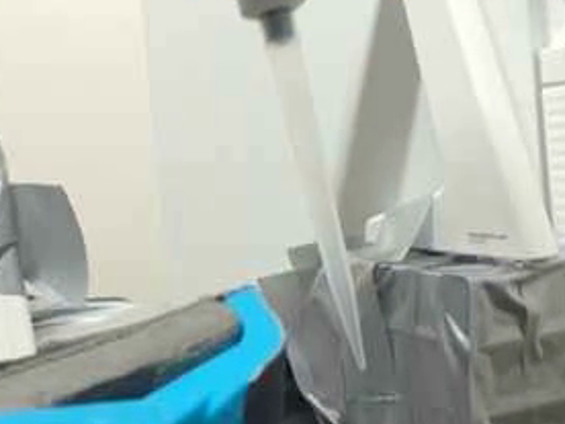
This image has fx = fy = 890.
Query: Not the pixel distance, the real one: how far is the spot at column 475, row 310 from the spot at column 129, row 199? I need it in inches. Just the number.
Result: 28.9
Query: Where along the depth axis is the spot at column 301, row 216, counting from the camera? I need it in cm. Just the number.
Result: 65.3
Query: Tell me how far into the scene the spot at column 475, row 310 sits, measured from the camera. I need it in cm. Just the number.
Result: 46.2
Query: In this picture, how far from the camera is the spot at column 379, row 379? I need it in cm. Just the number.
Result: 51.5
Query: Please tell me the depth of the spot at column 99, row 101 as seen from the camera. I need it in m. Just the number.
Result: 1.098
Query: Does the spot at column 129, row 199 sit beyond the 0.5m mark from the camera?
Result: yes
